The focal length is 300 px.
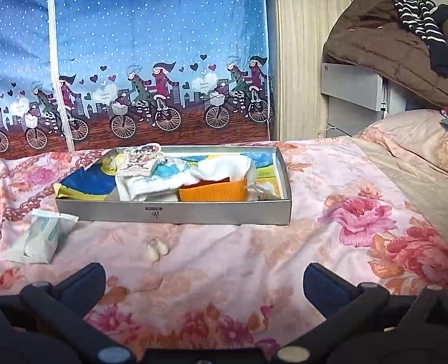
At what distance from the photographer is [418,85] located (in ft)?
2.199

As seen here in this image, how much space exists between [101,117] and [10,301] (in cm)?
111.4

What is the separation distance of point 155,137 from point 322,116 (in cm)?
68.4

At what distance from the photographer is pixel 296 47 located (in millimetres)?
1098

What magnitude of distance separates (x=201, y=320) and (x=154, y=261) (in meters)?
0.110

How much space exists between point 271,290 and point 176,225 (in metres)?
0.172

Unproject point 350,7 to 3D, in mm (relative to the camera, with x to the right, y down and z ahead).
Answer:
(517, -711, 1006)

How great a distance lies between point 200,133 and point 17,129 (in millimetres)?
769

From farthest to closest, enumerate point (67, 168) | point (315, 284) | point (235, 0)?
point (235, 0), point (67, 168), point (315, 284)

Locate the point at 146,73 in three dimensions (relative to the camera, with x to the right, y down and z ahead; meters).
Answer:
(-0.278, -0.401, 1.042)

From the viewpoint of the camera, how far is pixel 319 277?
0.381ft

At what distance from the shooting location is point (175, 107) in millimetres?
1113

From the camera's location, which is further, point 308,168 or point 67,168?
point 67,168

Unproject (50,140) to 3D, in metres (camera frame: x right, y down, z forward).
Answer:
(-0.694, -0.177, 1.074)

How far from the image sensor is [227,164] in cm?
43.0

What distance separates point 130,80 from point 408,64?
0.919m

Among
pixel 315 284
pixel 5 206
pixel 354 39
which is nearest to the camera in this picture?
pixel 315 284

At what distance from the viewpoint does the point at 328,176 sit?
520 mm

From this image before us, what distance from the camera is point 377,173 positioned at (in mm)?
537

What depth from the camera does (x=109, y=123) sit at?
1.090 metres

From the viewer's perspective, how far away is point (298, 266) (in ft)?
1.003

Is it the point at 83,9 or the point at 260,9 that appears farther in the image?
the point at 260,9

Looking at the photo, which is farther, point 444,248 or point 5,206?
point 5,206
